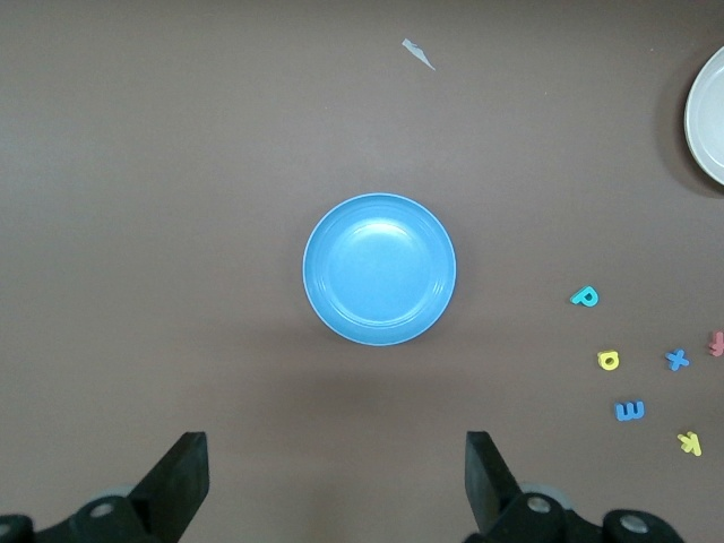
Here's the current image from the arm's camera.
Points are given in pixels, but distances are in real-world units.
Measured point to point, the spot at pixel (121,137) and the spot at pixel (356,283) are 0.369 meters apart.
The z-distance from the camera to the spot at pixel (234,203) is 0.585 meters.
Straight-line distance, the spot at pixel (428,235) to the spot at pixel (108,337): 0.464 meters.
